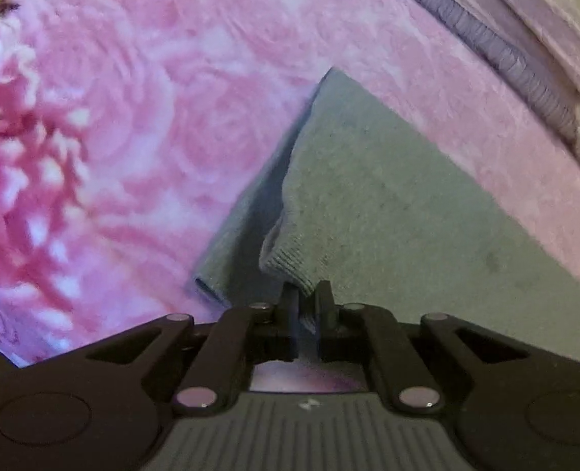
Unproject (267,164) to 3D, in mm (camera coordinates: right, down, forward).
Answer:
(-16, -47, 251)

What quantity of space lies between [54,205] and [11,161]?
0.038 m

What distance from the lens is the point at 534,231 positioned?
17.16 inches

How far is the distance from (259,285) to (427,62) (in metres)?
0.466

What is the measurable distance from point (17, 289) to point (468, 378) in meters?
0.187

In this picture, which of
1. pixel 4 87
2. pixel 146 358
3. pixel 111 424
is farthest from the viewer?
pixel 4 87

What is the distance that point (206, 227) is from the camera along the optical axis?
0.212 m

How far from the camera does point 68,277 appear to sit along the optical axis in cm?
16.3

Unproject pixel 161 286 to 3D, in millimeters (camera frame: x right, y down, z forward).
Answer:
(-66, 27, 186)

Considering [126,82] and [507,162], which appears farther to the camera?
[507,162]

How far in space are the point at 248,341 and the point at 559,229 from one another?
0.590 meters

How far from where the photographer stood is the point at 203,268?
195 mm

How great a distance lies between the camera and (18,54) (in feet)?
0.591

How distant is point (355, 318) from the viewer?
0.105m

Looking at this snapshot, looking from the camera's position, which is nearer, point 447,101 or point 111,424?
point 111,424

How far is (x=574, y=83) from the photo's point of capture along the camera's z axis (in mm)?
580

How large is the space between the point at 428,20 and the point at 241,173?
581 mm

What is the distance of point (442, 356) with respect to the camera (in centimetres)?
7.9

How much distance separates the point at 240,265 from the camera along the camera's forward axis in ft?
0.664

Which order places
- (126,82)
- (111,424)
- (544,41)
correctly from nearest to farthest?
(111,424) < (126,82) < (544,41)

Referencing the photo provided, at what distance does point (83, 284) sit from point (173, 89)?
14.7 cm

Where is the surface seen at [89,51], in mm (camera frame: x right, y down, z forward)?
(-142, -123, 214)

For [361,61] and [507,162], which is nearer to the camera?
[361,61]
